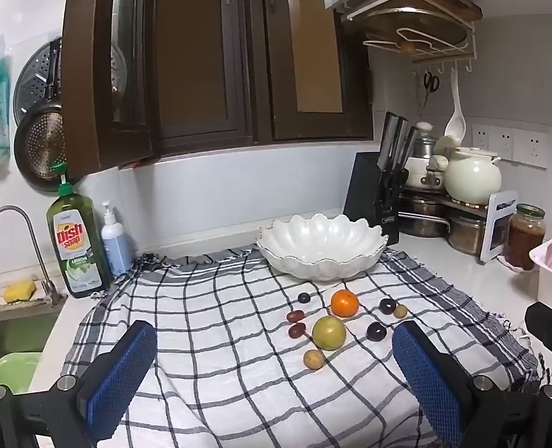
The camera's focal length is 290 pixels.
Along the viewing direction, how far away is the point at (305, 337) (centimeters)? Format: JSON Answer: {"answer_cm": 40.0}
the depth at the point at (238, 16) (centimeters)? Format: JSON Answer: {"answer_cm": 70.1}
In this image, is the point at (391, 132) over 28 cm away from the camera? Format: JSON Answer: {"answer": true}
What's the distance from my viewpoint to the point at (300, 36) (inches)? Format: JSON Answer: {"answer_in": 28.9}
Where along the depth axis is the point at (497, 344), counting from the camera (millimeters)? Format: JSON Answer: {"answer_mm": 309}
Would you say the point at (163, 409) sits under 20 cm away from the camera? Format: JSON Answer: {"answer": false}
